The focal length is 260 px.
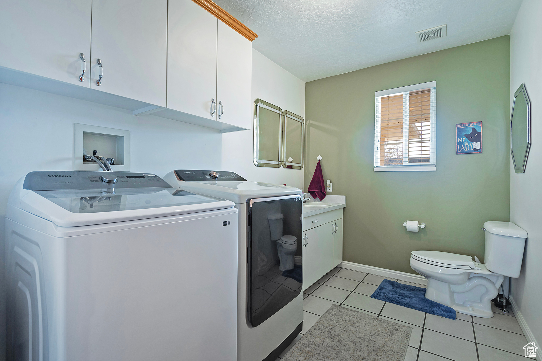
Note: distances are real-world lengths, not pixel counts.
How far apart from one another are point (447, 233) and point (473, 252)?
273 mm

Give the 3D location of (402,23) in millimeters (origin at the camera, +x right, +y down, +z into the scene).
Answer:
(1155, -1384, 2279)

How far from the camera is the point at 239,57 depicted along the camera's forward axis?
205 cm

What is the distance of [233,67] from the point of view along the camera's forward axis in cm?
199

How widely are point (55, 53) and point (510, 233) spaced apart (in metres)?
3.10

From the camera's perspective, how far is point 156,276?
0.91m

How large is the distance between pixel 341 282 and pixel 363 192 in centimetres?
112

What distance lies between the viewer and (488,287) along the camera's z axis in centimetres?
221

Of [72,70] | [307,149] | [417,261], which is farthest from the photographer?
[307,149]

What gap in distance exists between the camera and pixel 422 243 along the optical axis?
2.87m

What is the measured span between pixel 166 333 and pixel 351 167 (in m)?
2.85

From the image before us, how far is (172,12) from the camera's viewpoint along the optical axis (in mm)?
1537

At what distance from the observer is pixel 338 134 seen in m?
3.41

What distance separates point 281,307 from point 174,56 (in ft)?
5.60

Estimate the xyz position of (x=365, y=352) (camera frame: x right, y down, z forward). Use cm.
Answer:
(63, 116, 174)

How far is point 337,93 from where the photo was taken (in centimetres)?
343

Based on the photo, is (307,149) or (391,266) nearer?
(391,266)

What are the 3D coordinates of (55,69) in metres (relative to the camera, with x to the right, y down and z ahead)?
(-0.94, -0.49, 1.12)

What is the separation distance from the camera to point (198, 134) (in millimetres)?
2162

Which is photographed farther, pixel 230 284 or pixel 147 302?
pixel 230 284

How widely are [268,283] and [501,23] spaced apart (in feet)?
9.66

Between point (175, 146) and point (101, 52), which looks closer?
point (101, 52)

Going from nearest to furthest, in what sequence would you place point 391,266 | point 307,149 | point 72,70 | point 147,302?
point 147,302
point 72,70
point 391,266
point 307,149
